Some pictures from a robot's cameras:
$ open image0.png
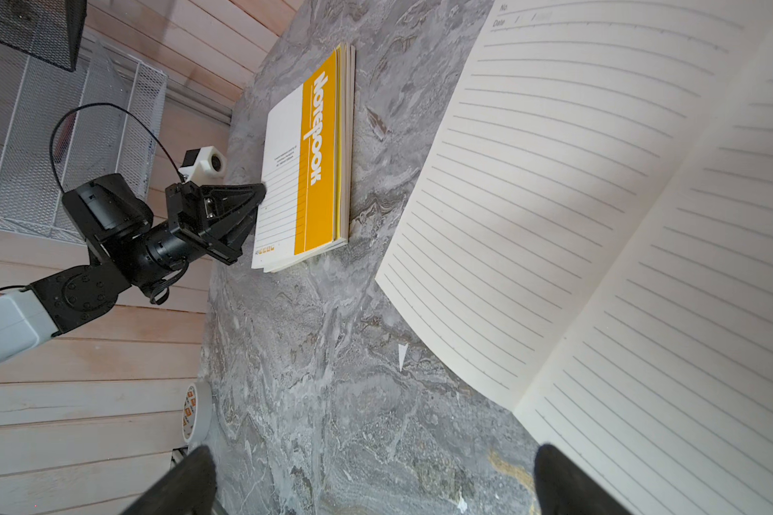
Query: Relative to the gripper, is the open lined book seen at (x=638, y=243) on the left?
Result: No
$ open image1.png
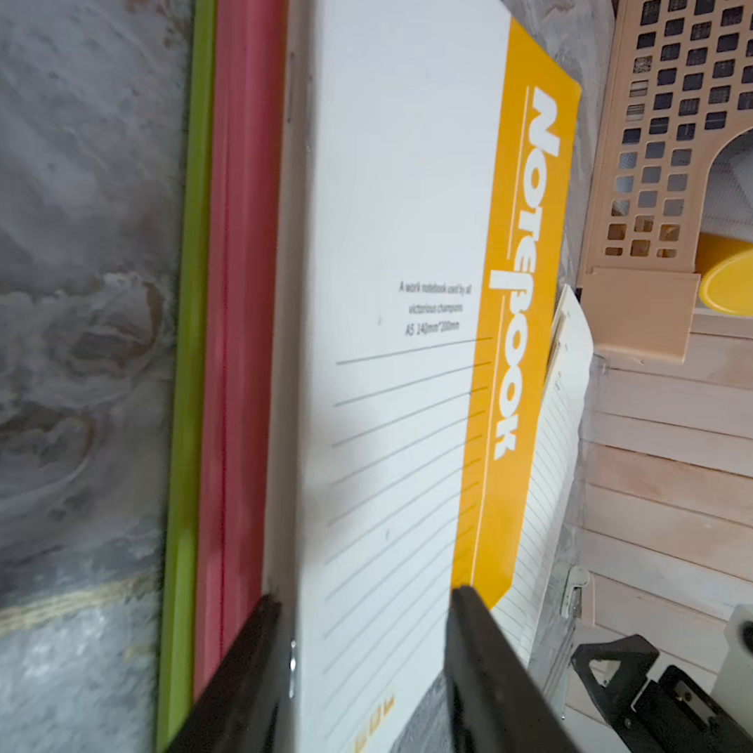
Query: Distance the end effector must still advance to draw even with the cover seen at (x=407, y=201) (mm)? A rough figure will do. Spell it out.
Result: Fifty-three millimetres
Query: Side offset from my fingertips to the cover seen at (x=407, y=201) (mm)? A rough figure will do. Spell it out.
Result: Right by nine millimetres
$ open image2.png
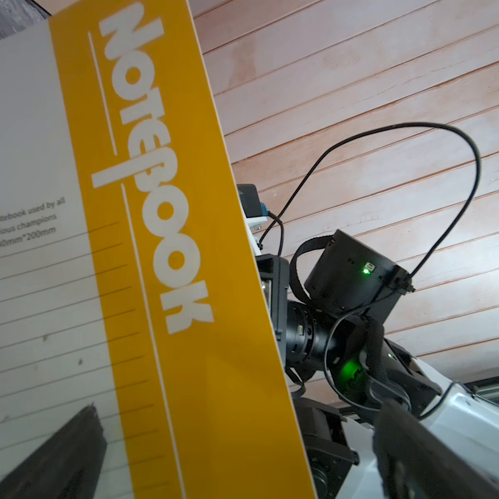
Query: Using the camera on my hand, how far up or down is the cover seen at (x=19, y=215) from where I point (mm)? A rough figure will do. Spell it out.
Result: Up by fifty-one millimetres
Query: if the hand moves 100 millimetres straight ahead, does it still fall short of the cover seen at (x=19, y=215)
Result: No
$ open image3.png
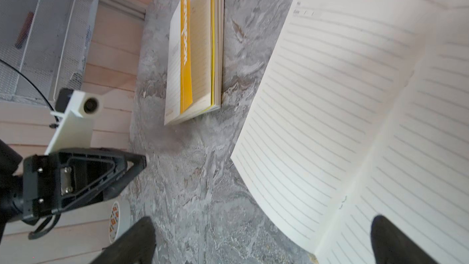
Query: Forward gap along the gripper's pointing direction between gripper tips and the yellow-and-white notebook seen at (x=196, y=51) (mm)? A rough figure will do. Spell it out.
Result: Two hundred ninety-seven millimetres
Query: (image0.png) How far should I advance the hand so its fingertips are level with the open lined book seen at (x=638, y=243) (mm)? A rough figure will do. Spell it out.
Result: Eighty-one millimetres
